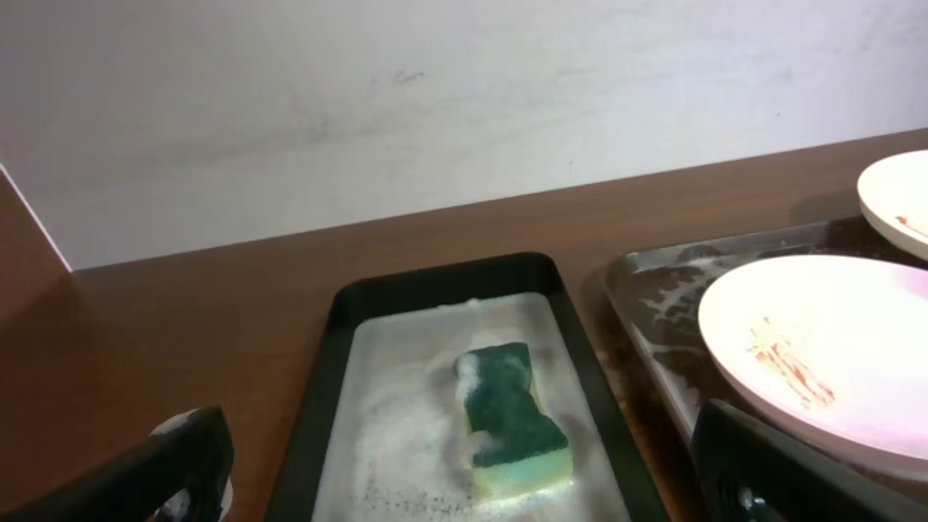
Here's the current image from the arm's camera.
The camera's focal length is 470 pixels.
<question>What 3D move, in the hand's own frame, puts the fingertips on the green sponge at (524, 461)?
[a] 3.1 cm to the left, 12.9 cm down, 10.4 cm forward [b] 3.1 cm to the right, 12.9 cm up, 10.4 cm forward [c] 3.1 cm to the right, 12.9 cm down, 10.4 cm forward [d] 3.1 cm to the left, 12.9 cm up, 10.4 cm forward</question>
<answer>c</answer>
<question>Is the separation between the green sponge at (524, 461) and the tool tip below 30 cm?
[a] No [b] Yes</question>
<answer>b</answer>
